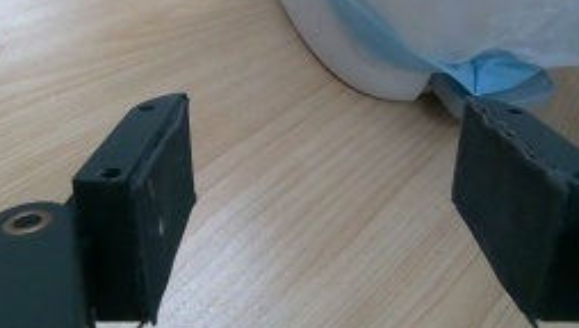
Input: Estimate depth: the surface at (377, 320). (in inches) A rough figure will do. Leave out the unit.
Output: 8
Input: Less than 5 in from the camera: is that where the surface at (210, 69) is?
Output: No.
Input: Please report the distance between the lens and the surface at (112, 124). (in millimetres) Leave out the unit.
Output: 251
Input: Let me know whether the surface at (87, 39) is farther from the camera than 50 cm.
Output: No.
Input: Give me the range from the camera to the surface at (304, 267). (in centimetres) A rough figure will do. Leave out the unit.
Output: 22
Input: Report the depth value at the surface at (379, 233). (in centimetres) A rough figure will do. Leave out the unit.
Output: 24
